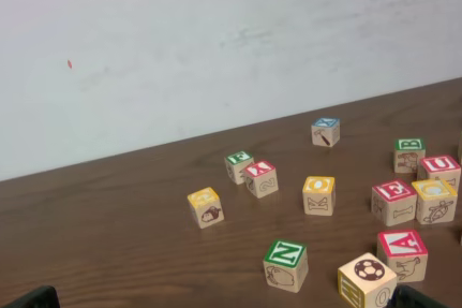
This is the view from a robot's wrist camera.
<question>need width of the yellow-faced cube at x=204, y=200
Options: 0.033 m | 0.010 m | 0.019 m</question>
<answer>0.033 m</answer>
